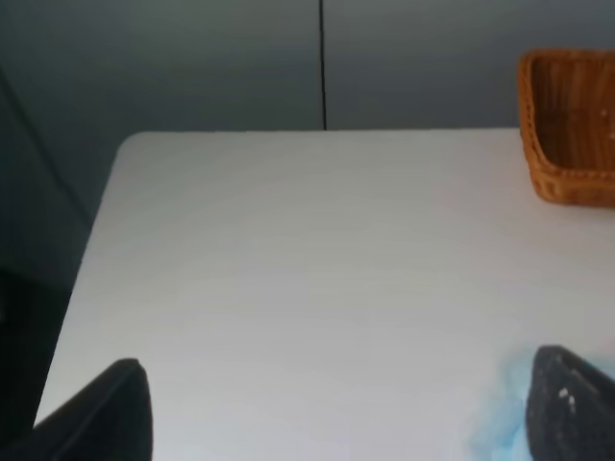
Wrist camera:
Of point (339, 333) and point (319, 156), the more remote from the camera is point (319, 156).
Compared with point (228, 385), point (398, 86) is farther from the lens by 8 inches.
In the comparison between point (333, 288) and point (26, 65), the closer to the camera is point (333, 288).
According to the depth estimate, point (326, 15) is 26 inches from the camera.
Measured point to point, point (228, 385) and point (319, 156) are 11 inches apart.
